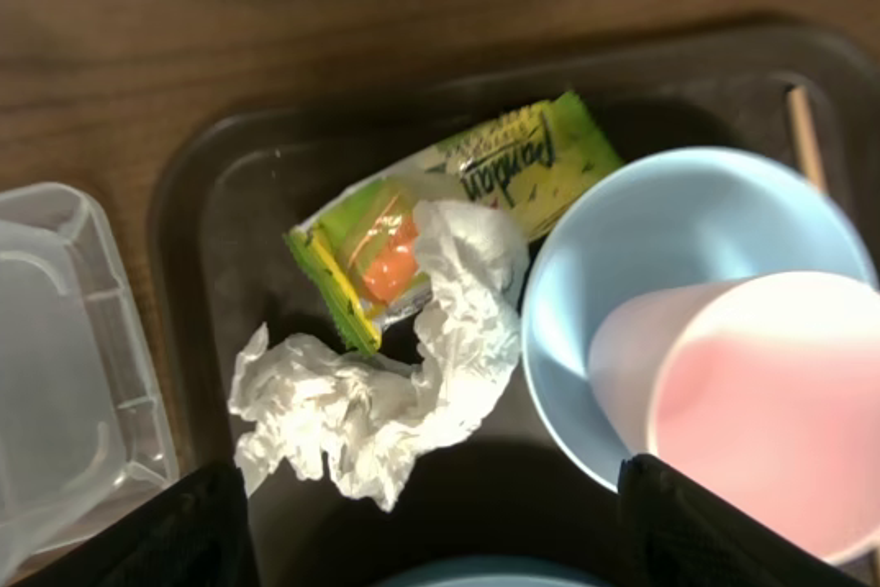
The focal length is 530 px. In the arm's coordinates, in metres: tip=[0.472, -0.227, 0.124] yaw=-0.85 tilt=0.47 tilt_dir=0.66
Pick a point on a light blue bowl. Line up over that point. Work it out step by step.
Light blue bowl: at (703, 215)
Spot straight below the gripper: (416, 398)
Offset right in the image ≈ 0.108 m
Offset up in the image ≈ 0.067 m
Image right, in the arm's axes = (cos(yaw), sin(yaw)) = (cos(-0.85), sin(-0.85)) = (0.660, -0.751)
Image up, in the arm's axes = (-sin(yaw), cos(yaw)) = (0.751, 0.660)
Move = offset right × image right + offset up × image up = 0.108 × (0.660, -0.751) + 0.067 × (0.751, 0.660) = (0.122, -0.037) m
Target = tip + move = (0.472, -0.227) + (0.122, -0.037) = (0.594, -0.264) m
Length of the move = √(0.122² + (-0.037)²) = 0.127 m
Lined up before the move (within 0.02 m)? 0.127 ≥ 0.02, so no
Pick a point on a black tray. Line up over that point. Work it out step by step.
Black tray: at (689, 91)
Spot straight below the gripper: (416, 398)
Offset right in the image ≈ 0.111 m
Offset up in the image ≈ 0.122 m
Image right, in the arm's axes = (cos(yaw), sin(yaw)) = (cos(-0.85), sin(-0.85)) = (0.660, -0.751)
Image up, in the arm's axes = (-sin(yaw), cos(yaw)) = (0.751, 0.660)
Move = offset right × image right + offset up × image up = 0.111 × (0.660, -0.751) + 0.122 × (0.751, 0.660) = (0.165, -0.003) m
Target = tip + move = (0.472, -0.227) + (0.165, -0.003) = (0.637, -0.230) m
Length of the move = √(0.165² + (-0.003)²) = 0.165 m
Lined up before the move (within 0.02 m)? 0.165 ≥ 0.02, so no
